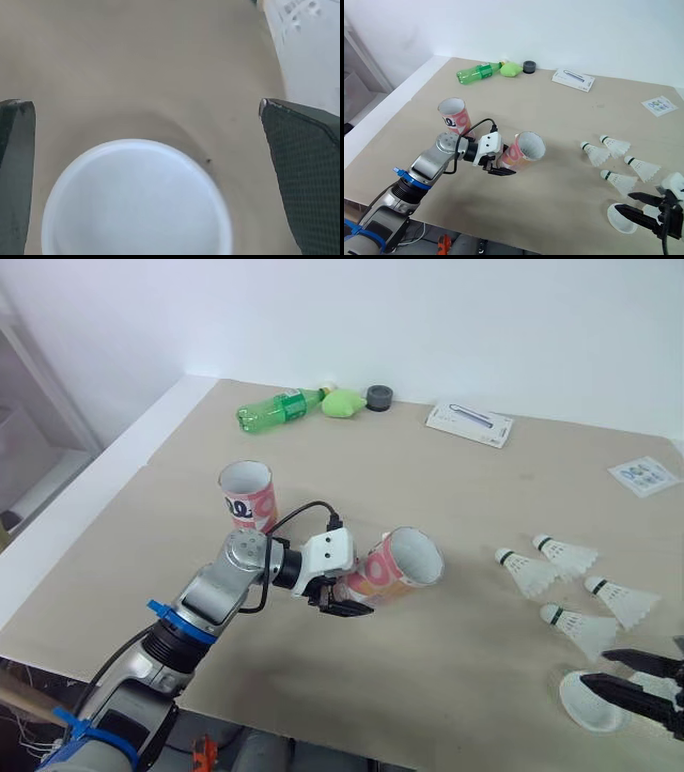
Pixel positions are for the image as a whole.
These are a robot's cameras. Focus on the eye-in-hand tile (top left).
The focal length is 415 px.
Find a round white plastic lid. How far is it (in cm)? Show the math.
Position in the image: (138, 230)
Edge pixels: (42, 231), (230, 231)
Size in pixels = 230 - 42 = 188 px
True size ≈ 7.1 cm
Distance = focal length * true size / size in pixels = 415 * 7.1 / 188 = 15.7 cm
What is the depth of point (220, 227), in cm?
15.4
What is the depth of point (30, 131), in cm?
9.9
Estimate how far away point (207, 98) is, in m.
0.174
